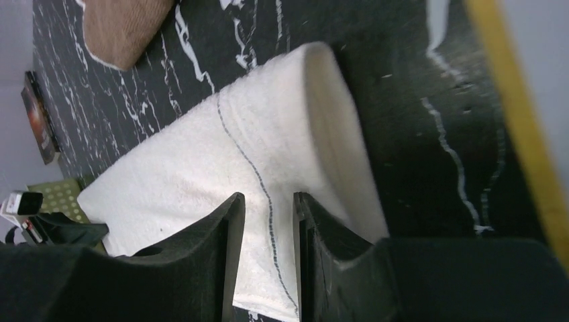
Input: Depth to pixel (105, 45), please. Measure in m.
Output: 0.229
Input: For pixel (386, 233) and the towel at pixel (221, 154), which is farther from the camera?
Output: towel at pixel (221, 154)
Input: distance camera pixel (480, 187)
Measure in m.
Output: 0.096
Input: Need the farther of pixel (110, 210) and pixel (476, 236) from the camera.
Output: pixel (110, 210)
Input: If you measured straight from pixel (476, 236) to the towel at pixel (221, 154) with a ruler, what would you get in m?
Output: 0.149
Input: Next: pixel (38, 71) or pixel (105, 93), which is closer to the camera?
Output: pixel (105, 93)
